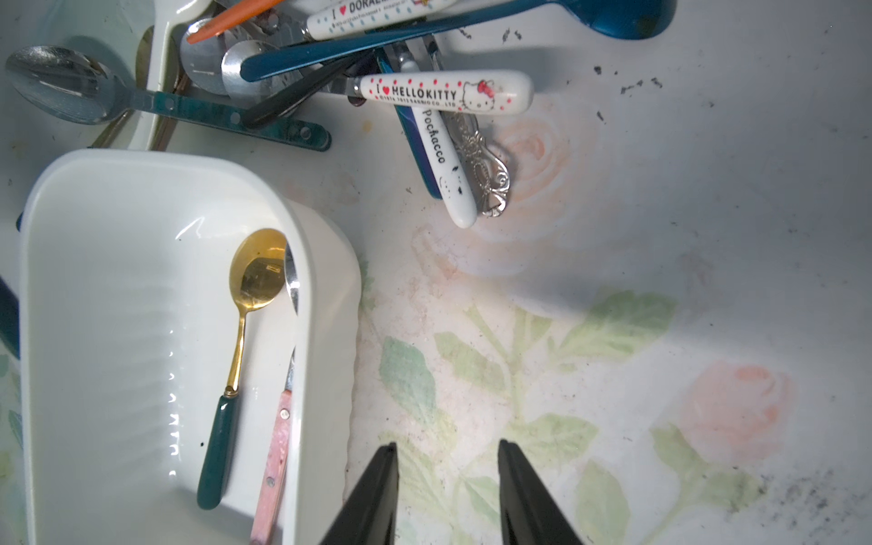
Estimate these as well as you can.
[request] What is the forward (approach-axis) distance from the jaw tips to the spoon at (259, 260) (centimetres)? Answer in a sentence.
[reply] For the fingertips to be even with the spoon at (259, 260), the arm must advance 11.1 centimetres.
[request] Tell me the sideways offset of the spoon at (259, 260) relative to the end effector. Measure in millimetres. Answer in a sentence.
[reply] Lining my fingers up with the spoon at (259, 260) takes a sideways move of 111 millimetres to the left.
